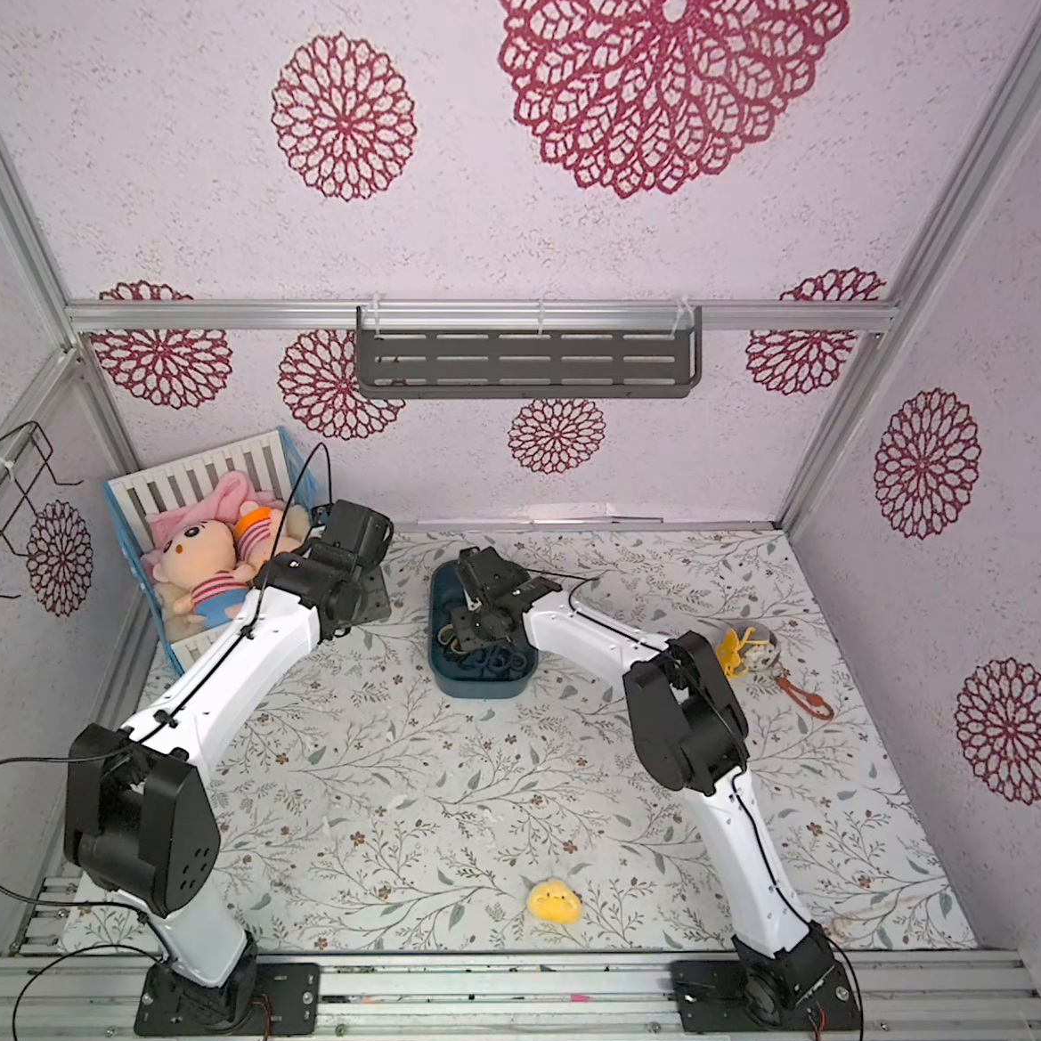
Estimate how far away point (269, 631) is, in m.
0.552
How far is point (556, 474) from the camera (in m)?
1.229
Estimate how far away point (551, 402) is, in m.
1.113
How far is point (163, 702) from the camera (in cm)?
49.1
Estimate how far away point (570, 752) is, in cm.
95.5
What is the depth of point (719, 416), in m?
1.136
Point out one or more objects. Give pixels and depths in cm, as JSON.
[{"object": "pink plush doll", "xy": [191, 548], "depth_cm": 98.5}, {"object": "red orange small tool", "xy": [807, 700], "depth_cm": 100.9}]
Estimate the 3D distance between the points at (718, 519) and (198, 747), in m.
1.109
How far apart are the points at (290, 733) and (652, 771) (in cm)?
53.9
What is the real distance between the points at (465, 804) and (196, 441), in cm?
74.4
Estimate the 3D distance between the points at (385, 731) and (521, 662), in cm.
23.5
